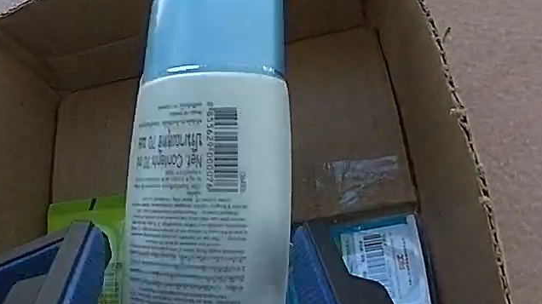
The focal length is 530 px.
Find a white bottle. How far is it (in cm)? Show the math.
Pixel: (207, 191)
Edges: (124, 230), (289, 239)
Apparent size = sqrt((289 - 124)^2 + (239 - 230)^2) = 165 px
Physical size ≈ 3.8 cm
Distance from the camera = focal length * physical size / apparent size = 530 * 3.8 / 165 = 12.2 cm
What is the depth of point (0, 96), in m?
0.215
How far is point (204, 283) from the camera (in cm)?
11.1
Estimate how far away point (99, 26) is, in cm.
22.1
